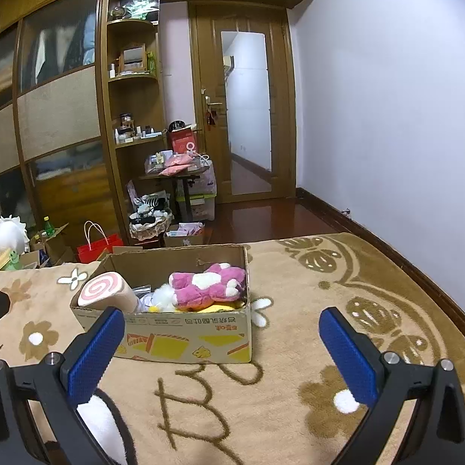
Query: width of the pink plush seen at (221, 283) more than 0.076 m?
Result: no
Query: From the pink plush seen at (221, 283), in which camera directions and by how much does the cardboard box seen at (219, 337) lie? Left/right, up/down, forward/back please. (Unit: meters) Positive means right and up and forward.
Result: [-0.003, -0.054, -0.070]
